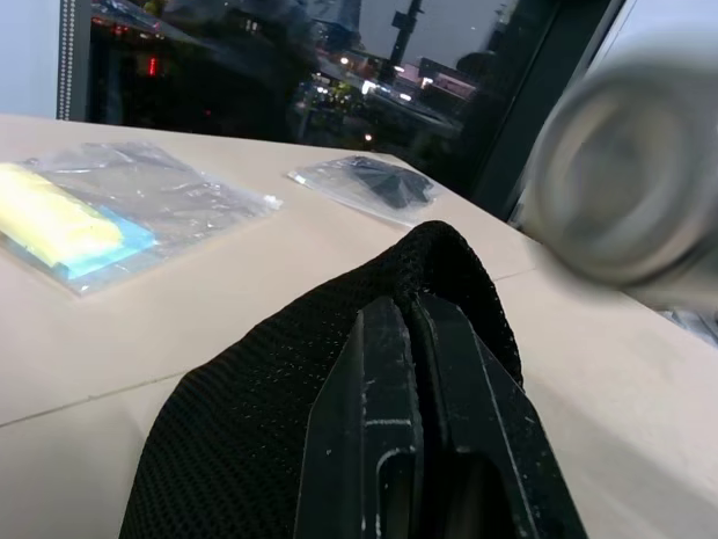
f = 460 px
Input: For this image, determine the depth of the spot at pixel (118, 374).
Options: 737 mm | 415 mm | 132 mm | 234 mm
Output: 234 mm
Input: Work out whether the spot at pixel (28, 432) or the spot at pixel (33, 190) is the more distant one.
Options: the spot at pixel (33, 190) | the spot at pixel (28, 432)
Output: the spot at pixel (33, 190)
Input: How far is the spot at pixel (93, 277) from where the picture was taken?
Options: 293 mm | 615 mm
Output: 293 mm
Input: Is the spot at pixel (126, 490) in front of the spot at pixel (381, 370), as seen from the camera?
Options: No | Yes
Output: No
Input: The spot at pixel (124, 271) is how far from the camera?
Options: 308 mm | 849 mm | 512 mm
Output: 308 mm
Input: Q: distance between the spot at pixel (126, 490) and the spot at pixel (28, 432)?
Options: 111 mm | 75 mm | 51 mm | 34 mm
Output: 51 mm
